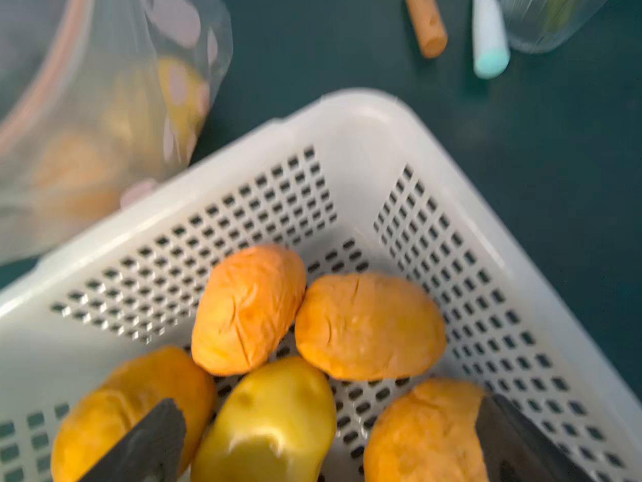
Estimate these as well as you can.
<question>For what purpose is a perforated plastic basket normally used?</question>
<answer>Holding or draining items</answer>
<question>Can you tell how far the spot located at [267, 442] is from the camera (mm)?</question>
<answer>194</answer>
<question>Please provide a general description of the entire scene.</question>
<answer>A white perforated plastic basket containing several rounded orange and yellow items, resembling potatoes or fruit, rests on a dark green surface. A translucent bag with pale spots lies to the upper left, and two slender stick-like objects, one orange and one white with a pale turquoise end, are visible near the top beside part of a clear container. Two dark gripper fingertips appear at the lower edge of the view.</answer>
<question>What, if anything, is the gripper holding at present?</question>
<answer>The gripper does not appear to be holding anything.</answer>
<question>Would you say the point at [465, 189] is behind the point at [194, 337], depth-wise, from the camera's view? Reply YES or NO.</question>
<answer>NO</answer>
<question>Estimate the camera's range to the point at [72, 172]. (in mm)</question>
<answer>170</answer>
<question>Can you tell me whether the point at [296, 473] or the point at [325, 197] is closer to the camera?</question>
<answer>point at [296, 473]</answer>
